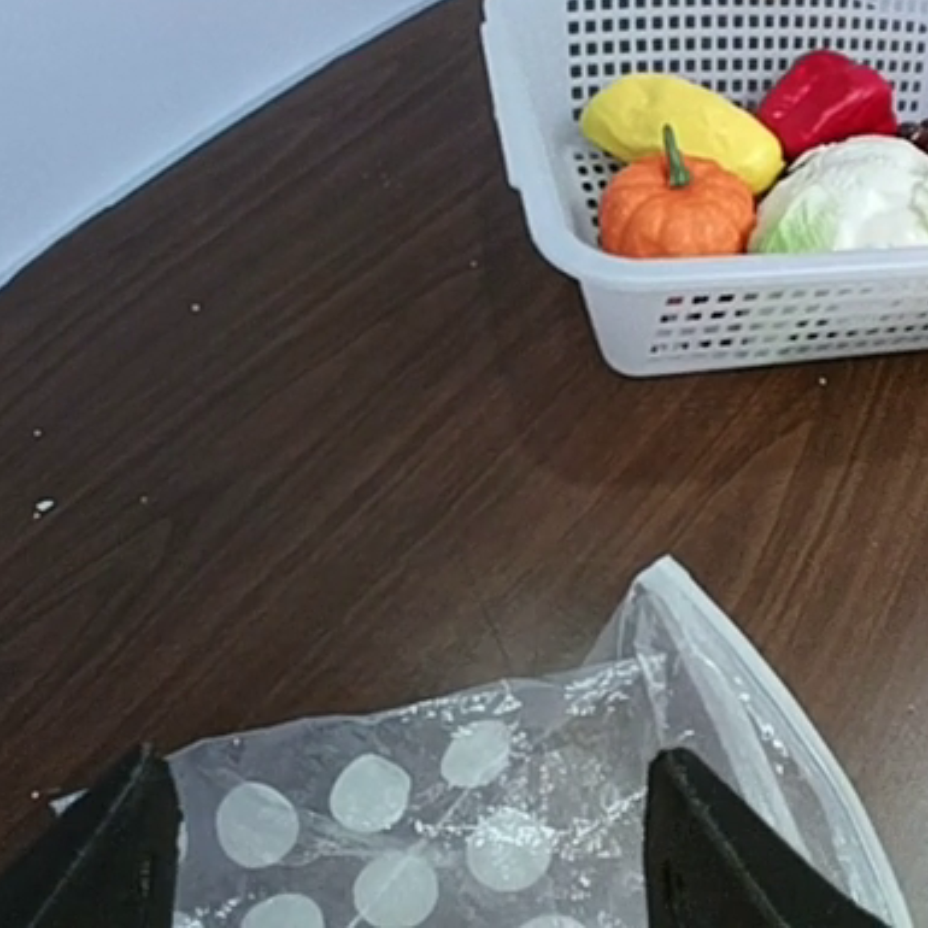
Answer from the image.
- Does the orange pumpkin come after or before the image centre in a right-to-left scan?
- Before
- Suppose a sheet of paper hides the photo's right half. Would most of the orange pumpkin be hidden?
- Yes
